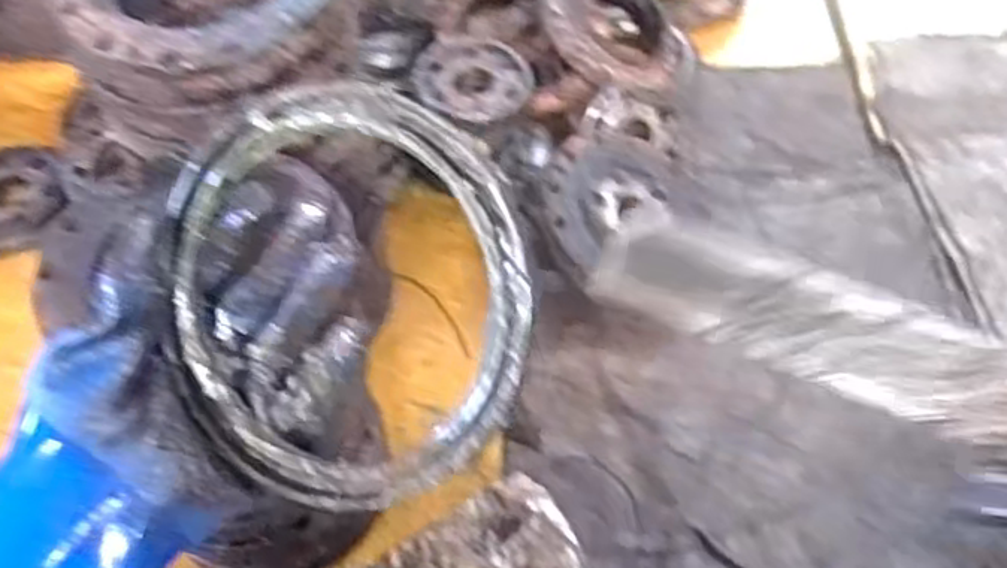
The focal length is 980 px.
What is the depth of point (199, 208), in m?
0.37
